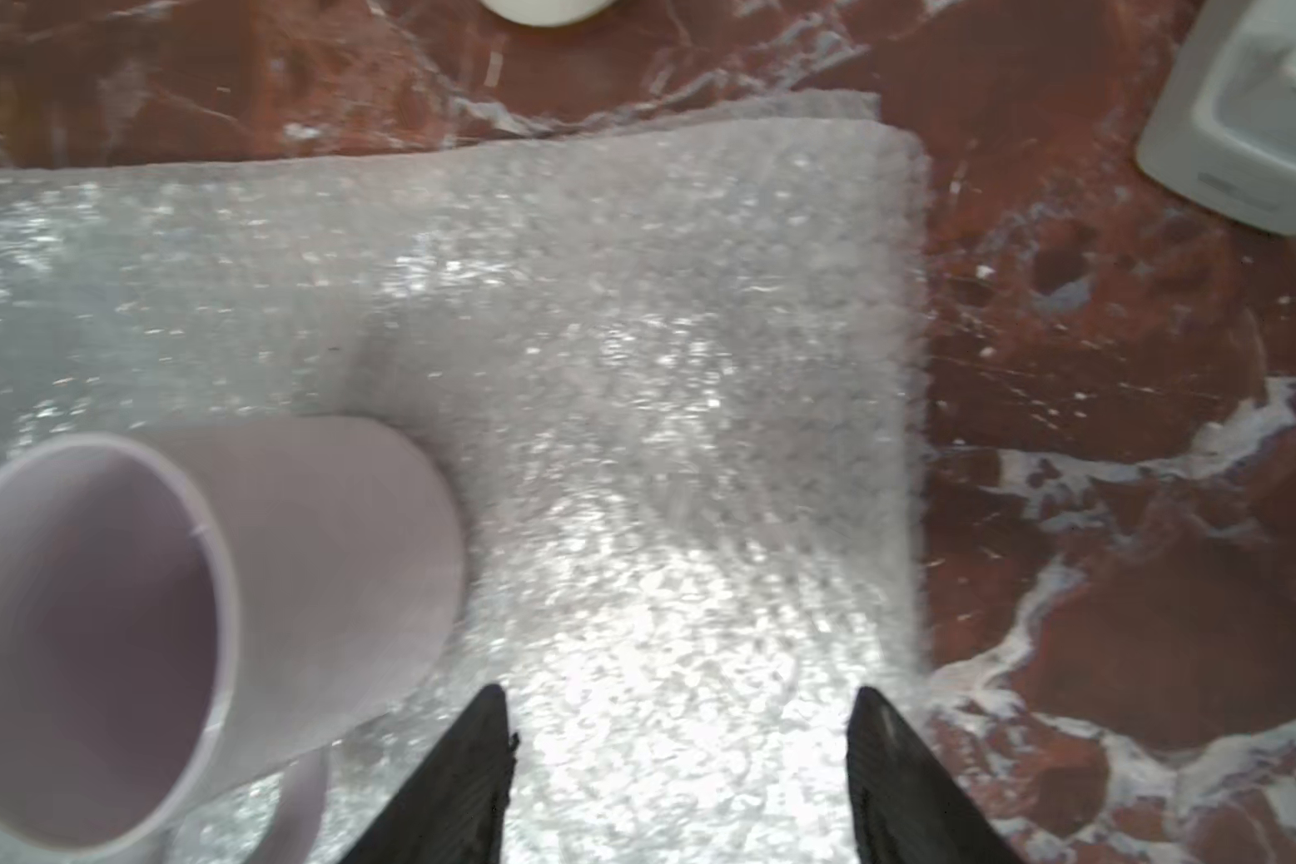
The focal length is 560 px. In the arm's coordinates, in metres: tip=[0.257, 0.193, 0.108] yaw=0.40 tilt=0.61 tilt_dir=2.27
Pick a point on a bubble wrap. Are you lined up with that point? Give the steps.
Bubble wrap: pixel (628, 318)
Going straight down, the gripper lands at: (733, 583)
Offset right in the image ≈ -0.038 m
Offset up in the image ≈ 0.087 m
Image right, in the arm's axes = (cos(yaw), sin(yaw)) = (cos(0.40), sin(0.40)) = (0.921, 0.389)
Image up, in the arm's axes = (-sin(yaw), cos(yaw)) = (-0.389, 0.921)
Move = offset right × image right + offset up × image up = -0.038 × (0.921, 0.389) + 0.087 × (-0.389, 0.921) = (-0.069, 0.065) m
New position = tip + move = (0.257, 0.193) + (-0.069, 0.065) = (0.188, 0.258) m
Length of the move = √((-0.069)² + 0.065²) = 0.095 m
Lined up (within 0.02 m)? 0.095 ≥ 0.02, so no
